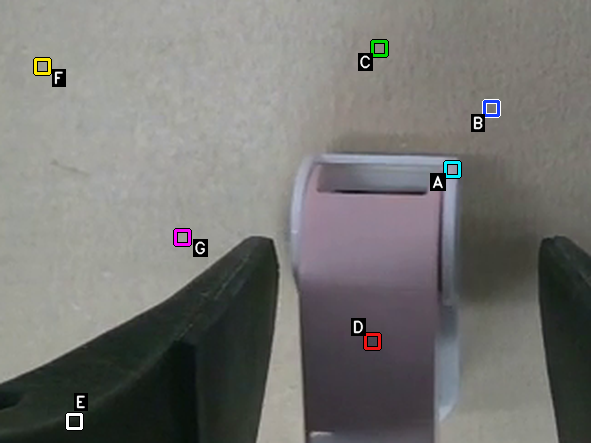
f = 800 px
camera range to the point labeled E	0.070 m.
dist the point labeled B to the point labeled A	0.013 m.
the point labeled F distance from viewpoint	0.156 m.
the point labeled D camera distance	0.129 m.
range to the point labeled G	0.168 m.
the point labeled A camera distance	0.142 m.
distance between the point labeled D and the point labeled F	0.082 m.
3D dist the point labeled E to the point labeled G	0.099 m.
